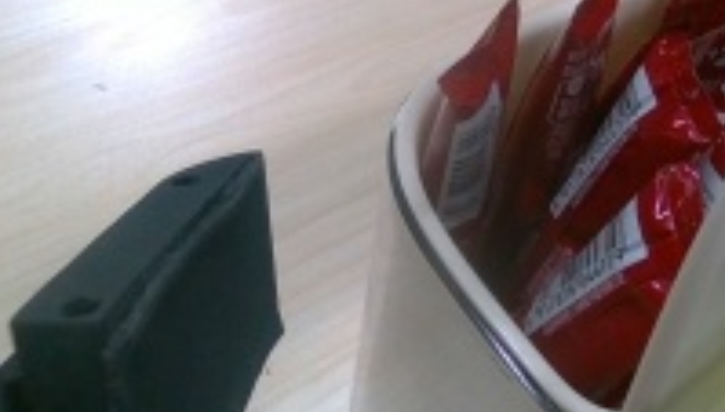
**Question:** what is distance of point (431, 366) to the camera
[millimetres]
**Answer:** It's about 138 mm away.

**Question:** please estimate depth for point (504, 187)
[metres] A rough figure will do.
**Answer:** Estimated at 0.16 m.

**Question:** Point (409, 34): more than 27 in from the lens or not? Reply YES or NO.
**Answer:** NO.

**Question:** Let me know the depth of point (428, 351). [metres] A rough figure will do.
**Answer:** Its depth is about 0.14 m.

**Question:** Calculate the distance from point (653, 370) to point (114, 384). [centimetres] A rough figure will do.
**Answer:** It comes to 5 cm.

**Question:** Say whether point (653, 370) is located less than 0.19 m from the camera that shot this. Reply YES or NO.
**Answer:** YES.

